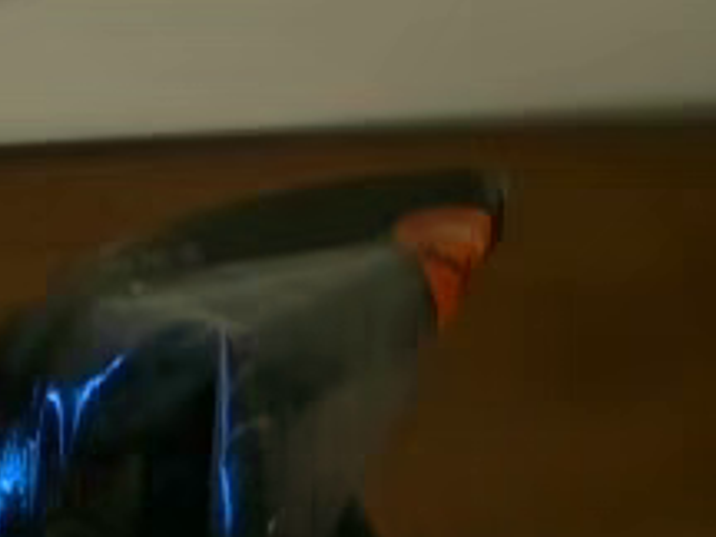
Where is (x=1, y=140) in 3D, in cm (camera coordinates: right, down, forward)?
(-8.9, -3.2, 26.0)

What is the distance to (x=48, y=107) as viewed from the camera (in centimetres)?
25.0

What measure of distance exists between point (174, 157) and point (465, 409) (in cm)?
10.0

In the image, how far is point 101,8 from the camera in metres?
0.22

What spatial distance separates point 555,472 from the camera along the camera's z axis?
0.956 feet

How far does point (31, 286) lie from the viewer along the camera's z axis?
0.25 meters

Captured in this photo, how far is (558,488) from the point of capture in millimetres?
290

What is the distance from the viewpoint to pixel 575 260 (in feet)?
1.04

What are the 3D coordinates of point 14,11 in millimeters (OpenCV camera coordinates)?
(-71, -52, 211)

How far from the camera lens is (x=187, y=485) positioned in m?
0.08

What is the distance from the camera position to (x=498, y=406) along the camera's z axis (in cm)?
29.1

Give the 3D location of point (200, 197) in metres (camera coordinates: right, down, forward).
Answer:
(-0.041, -0.019, 0.277)

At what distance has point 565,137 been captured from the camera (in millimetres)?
331
